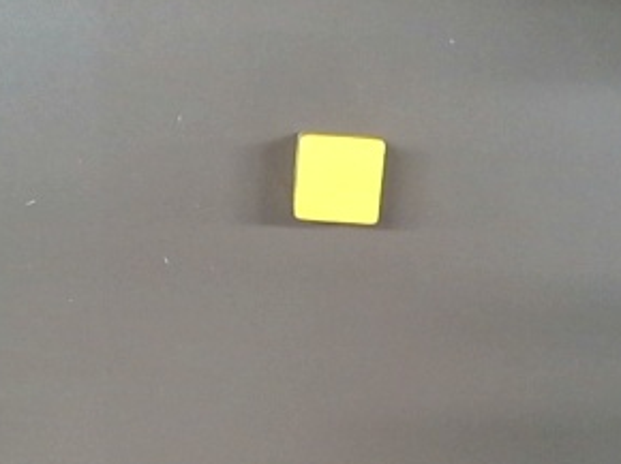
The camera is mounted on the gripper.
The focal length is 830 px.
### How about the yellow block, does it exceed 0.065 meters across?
No

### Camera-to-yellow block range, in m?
0.487 meters

